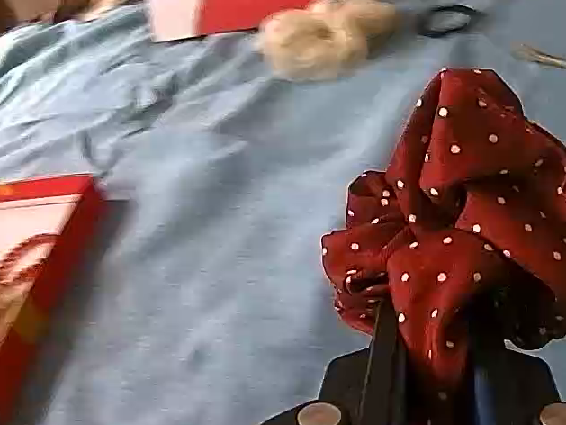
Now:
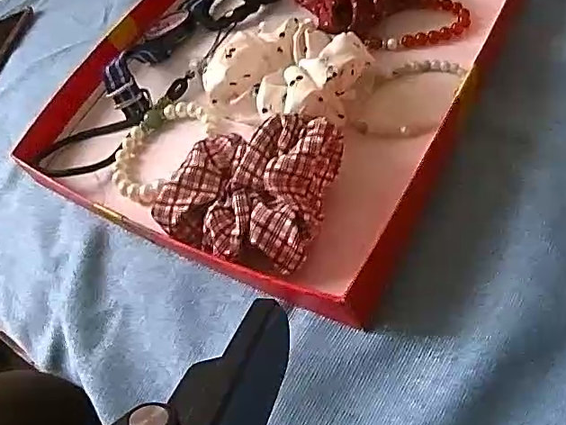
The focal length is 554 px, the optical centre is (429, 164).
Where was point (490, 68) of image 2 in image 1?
[59, 288]
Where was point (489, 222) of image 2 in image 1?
[44, 405]
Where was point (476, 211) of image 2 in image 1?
[39, 397]
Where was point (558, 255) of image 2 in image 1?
[74, 422]
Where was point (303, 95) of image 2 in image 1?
out of view
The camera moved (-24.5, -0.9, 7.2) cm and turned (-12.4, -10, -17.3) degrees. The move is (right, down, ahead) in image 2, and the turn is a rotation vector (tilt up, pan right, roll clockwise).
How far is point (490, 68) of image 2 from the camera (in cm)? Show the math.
Same point in image 1: (59, 288)
Lens distortion: too large to triangulate
Depth ≈ 31.2 cm
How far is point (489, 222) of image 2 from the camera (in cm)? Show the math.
Same point in image 1: (44, 405)
Lens distortion: too large to triangulate
Depth ≈ 25.0 cm
